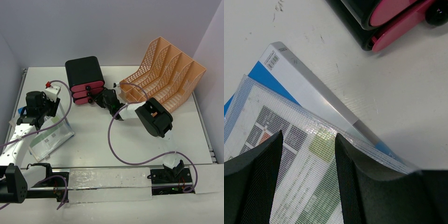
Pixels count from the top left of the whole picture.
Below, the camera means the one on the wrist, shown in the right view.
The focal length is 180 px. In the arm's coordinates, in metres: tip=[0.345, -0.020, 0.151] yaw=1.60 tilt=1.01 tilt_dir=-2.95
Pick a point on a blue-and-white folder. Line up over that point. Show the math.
Blue-and-white folder: pixel (301, 89)
Spot straight below the gripper: (335, 135)
Error right in the picture ≈ -0.048 m
Error up in the picture ≈ 0.069 m
Picture right, in the arm's axes = (cos(yaw), sin(yaw)) = (cos(1.60), sin(1.60)) = (-0.029, 1.000)
Picture up, in the arm's axes = (-sin(yaw), cos(yaw)) = (-1.000, -0.029)
Move = error right · picture right + error up · picture up = -0.048 · (-0.029, 1.000) + 0.069 · (-1.000, -0.029) = (-0.068, -0.050) m
Goal = tip + move = (0.345, -0.020) + (-0.068, -0.050) = (0.277, -0.070) m
Distance to move = √((-0.068)² + (-0.050)²) = 0.084 m
Lined up before the move (within 0.02 m)? 0.084 ≥ 0.02, so no
